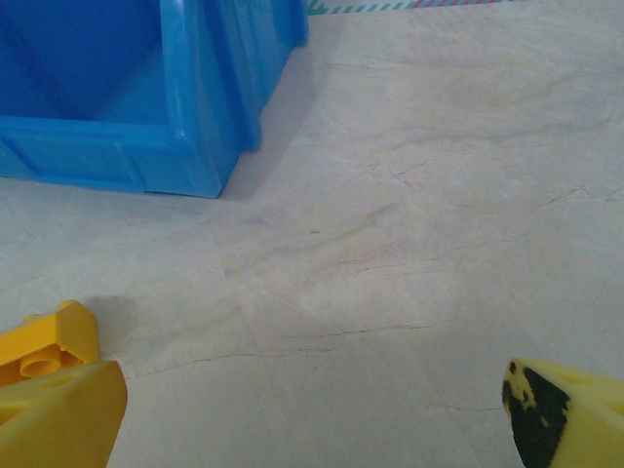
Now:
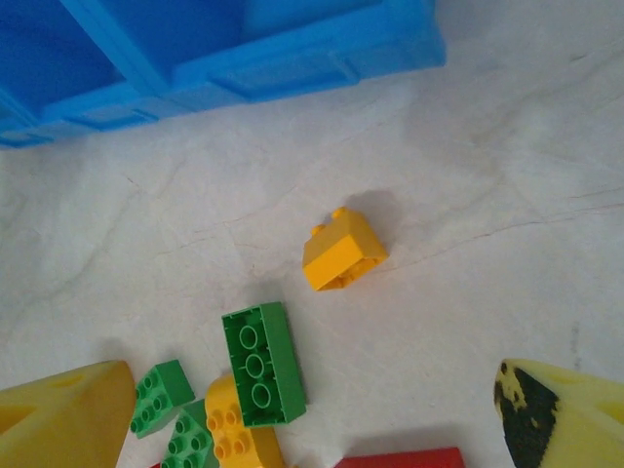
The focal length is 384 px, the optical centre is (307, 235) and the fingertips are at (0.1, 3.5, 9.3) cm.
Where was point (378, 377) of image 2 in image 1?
out of view
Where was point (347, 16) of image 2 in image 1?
[143, 125]
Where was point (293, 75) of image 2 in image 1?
[84, 163]
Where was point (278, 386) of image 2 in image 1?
out of view
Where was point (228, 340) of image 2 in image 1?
out of view
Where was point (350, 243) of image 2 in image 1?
[50, 324]
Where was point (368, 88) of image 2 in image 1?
[157, 209]
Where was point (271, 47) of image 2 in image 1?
[70, 127]
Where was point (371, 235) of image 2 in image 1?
[89, 337]
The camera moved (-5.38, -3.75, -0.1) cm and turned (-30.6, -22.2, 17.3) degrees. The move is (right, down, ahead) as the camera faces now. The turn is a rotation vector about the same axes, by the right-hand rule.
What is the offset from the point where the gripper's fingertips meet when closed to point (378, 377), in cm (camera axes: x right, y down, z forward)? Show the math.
Match in image 1: out of view, so can't triangulate
Depth ≈ 19.6 cm
Right of the camera = (x - centre x) * depth / focal length = (378 - 307) * 19.6 / 384 = 3.6 cm
Down from the camera = (y - centre y) * depth / focal length = (377 - 235) * 19.6 / 384 = 7.2 cm
Offset = (right, down, depth) - fingertips = (3.6, 7.2, 19.6) - (0.1, 3.5, 9.3) = (3.5, 3.7, 10.3) cm
Between the fingers? no
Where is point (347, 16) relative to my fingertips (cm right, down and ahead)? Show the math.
Match in image 1: (143, 125)
Lens distortion: small
Without the rotation = (143, 125) rotated by (30.6, 22.2, -17.3) degrees = (213, -82)
Disparity in x = 213 - 347 = -134 px
Pixels from centre = 213 - 307 = -94 px
Depth = (focal length * move right - pixels from centre * move ahead) / disparity = (384 * (-5.38) - (-94) * (-0.1)) / (-134) = (-2065.92 - 9.4) / (-134) = -2075.32 / (-134) = 15.5 cm
Right of the camera = (x - centre x) * depth / focal length = (347 - 307) * 15.5 / 384 = 1.6 cm
Down from the camera = (y - centre y) * depth / focal length = (16 - 235) * 15.5 / 384 = -8.8 cm
Offset = (right, down, depth) - fingertips = (1.6, -8.8, 15.5) - (0.1, 3.5, 9.3) = (1.5, -12.3, 6.2) cm
Between the fingers? no
